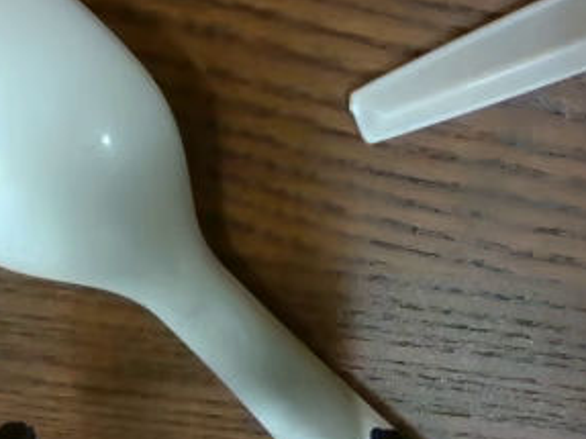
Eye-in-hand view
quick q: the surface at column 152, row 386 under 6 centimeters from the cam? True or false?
False.

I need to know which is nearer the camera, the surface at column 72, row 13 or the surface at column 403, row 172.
The surface at column 72, row 13.

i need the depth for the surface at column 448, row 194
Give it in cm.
Approx. 9.6 centimeters.

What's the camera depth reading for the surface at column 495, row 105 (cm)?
Approx. 9.2 centimeters.

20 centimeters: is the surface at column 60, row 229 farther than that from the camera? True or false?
False.

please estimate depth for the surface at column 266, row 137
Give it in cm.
Approx. 8.9 centimeters.

